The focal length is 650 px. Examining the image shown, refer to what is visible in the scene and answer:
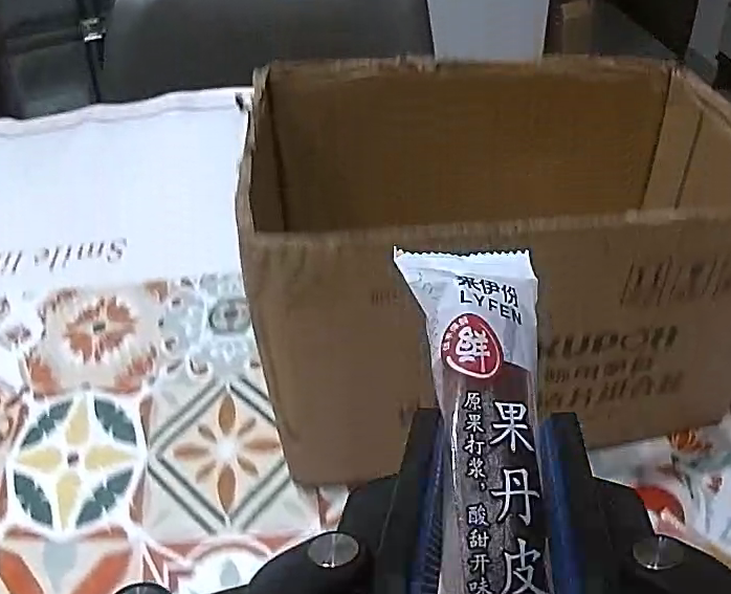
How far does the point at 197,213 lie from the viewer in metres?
0.480

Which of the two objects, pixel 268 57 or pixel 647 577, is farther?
pixel 268 57

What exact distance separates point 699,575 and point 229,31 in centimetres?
69.6

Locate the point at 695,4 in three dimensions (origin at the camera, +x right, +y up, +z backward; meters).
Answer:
(1.414, 1.305, -2.357)

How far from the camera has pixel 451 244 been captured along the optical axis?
0.203 meters

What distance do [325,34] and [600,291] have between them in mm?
537

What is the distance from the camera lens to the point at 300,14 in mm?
653

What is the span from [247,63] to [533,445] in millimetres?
641

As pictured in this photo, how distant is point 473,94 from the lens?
1.049ft

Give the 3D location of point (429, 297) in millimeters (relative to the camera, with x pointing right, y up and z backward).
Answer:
(13, 0, -128)

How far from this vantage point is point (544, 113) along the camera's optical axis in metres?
0.329

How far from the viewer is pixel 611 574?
2.89 inches

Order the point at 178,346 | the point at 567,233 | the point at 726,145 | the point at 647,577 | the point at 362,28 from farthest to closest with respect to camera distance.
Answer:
the point at 362,28 > the point at 178,346 > the point at 726,145 > the point at 567,233 > the point at 647,577

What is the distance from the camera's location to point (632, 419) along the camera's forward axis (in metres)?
0.290

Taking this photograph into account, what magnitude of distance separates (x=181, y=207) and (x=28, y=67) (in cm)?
130.5

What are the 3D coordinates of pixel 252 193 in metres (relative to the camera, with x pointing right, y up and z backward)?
(-0.042, 0.038, -0.234)

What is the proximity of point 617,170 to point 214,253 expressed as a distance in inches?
10.76

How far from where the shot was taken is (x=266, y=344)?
23.0 cm

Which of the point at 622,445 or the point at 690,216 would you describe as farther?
the point at 622,445

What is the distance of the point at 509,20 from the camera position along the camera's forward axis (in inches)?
53.68

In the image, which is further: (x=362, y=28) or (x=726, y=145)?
(x=362, y=28)

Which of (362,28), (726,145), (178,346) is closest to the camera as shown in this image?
(726,145)

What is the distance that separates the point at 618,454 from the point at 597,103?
0.191 m
